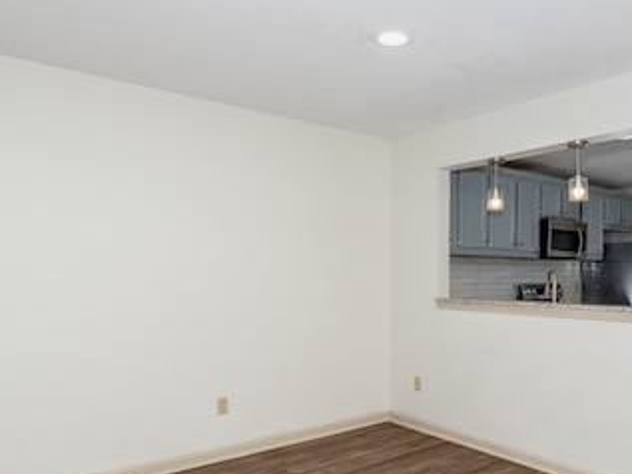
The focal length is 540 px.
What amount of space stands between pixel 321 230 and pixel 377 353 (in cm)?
120

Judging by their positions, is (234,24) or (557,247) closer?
(234,24)

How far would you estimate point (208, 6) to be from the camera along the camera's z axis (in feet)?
8.66

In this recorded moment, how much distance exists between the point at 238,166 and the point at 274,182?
29cm

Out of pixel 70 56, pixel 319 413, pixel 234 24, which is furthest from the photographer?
pixel 319 413

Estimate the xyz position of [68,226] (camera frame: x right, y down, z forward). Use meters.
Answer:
(-1.41, -0.04, 3.47)

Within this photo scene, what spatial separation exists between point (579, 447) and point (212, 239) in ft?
9.22

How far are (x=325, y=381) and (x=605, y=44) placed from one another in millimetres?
3063

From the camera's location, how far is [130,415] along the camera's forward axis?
11.7 ft

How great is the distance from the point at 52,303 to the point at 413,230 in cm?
267

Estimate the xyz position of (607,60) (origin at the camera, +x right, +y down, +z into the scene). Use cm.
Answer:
(161, -97, 288)

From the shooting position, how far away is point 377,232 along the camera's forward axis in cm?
475

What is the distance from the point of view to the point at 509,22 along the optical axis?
2.55 metres

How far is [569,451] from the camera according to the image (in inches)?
125

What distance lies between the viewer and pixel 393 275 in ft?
15.7

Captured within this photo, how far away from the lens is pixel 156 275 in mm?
3724

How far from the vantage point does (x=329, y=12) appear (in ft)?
8.53

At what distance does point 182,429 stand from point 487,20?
3.09 m

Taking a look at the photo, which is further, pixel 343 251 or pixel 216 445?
pixel 343 251

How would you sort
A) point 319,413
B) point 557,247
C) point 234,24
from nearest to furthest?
point 234,24, point 319,413, point 557,247

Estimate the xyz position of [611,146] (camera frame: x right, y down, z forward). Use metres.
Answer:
(2.47, -0.75, 4.29)

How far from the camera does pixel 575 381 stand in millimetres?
3186

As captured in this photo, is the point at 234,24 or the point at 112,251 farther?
the point at 112,251
